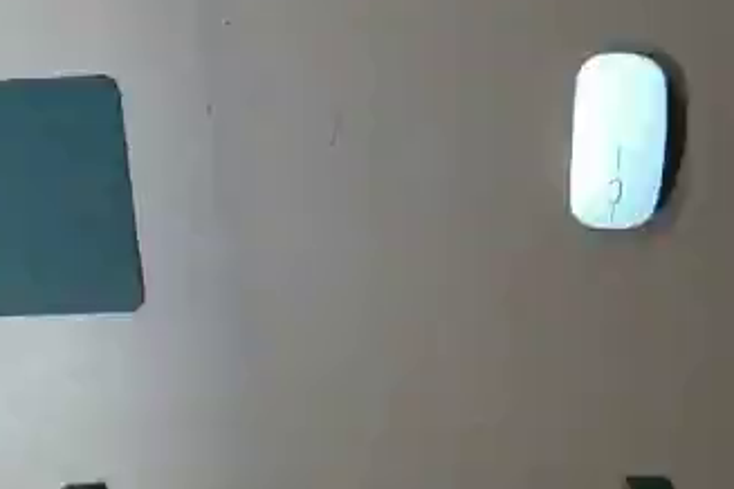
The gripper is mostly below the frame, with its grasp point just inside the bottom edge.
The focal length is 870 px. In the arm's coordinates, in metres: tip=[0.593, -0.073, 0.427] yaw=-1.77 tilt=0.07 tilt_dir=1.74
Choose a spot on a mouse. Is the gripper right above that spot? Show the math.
Mouse: pixel (620, 140)
Spot straight below the gripper: (454, 173)
Error right in the picture ≈ 0.104 m
Error up in the picture ≈ 0.023 m
Picture right, in the arm's axes = (cos(yaw), sin(yaw)) = (cos(-1.77), sin(-1.77)) = (-0.198, -0.980)
Picture up, in the arm's axes = (-sin(yaw), cos(yaw)) = (0.980, -0.198)
Move = error right * picture right + error up * picture up = 0.104 * (-0.198, -0.980) + 0.023 * (0.980, -0.198) = (0.002, -0.106) m
Goal = tip + move = (0.593, -0.073) + (0.002, -0.106) = (0.595, -0.179) m
Length of the move = sqrt(0.002^2 + (-0.106)^2) = 0.106 m
Lined up (within 0.02 m)? 0.106 >= 0.02, so no
